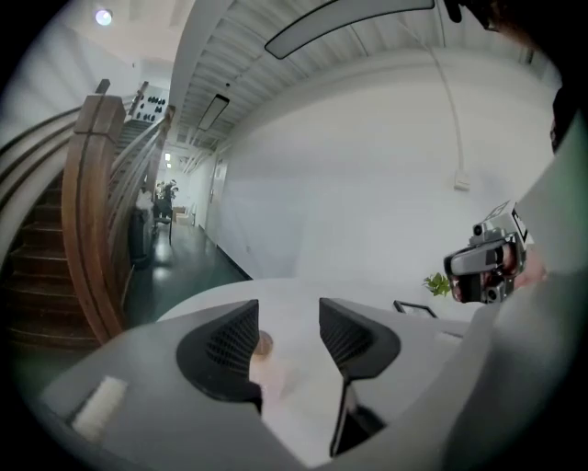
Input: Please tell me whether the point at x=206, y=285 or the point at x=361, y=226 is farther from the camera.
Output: point at x=206, y=285
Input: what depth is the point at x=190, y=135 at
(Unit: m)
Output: 2.54
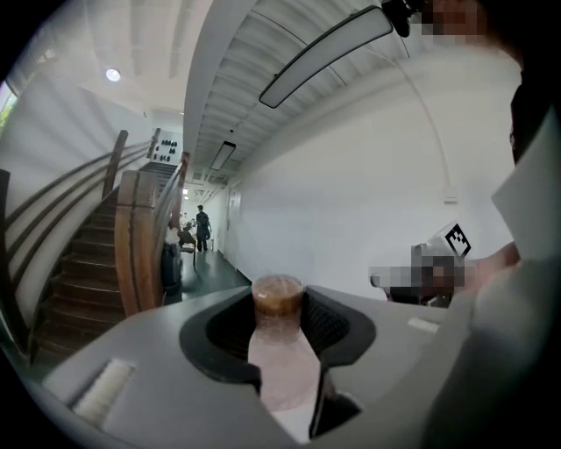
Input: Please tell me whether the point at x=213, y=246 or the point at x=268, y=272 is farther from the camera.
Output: point at x=213, y=246
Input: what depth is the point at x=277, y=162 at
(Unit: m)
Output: 1.84
